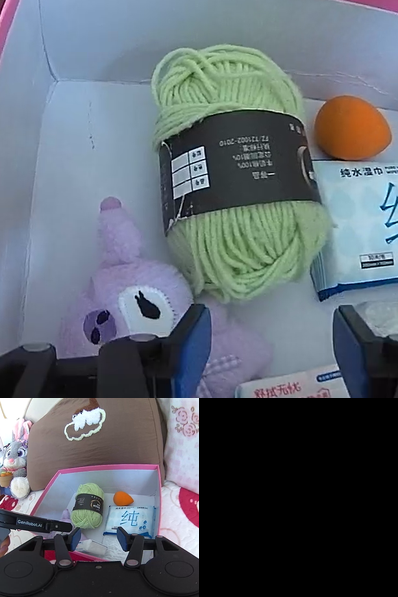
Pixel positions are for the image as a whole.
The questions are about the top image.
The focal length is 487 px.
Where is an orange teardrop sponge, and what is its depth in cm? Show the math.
Location: (352, 128)
Opposite edges: (352, 95), (352, 161)
Size in pixels = 161 − 95 = 66 px
Real size ≈ 4.0 cm
Distance from the camera = focal length × real size / size in pixels = 487 × 4.0 / 66 = 29.5 cm
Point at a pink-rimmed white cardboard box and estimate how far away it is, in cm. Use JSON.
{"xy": [4, 76], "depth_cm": 17.1}
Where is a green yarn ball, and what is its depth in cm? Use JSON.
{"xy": [238, 173], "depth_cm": 20.7}
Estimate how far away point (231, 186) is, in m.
0.206
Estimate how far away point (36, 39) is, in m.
0.219
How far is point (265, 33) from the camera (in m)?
0.255
